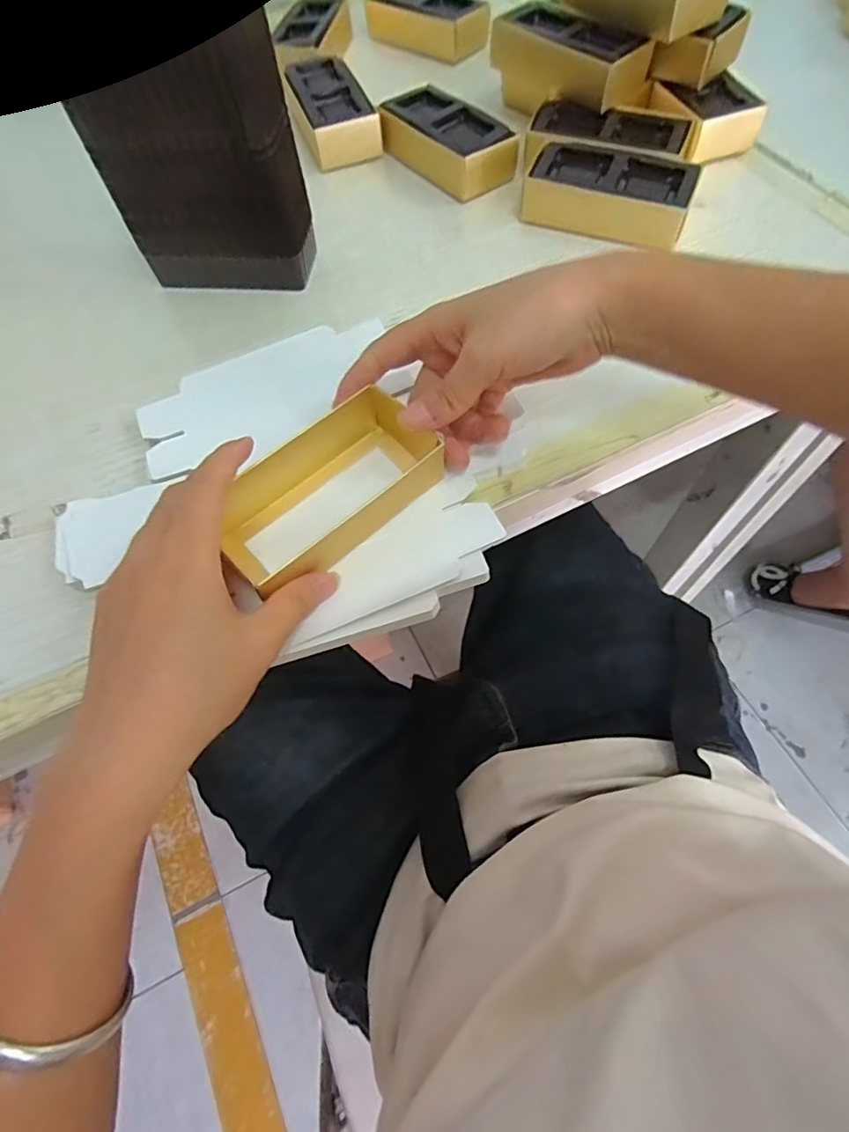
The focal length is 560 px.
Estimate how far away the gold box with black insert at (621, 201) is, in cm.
39.8
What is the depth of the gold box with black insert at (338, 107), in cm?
47.5
